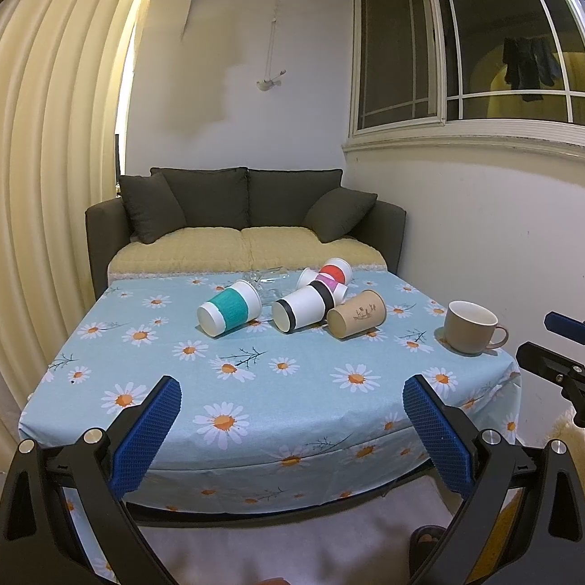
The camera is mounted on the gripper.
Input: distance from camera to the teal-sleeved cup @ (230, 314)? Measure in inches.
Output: Looks like 17.0 inches.
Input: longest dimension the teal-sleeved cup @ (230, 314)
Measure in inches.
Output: Roughly 4.4 inches.
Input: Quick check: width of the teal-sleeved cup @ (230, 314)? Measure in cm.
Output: I'd say 6.5 centimeters.
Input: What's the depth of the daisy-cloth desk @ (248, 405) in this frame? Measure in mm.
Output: About 309 millimeters.
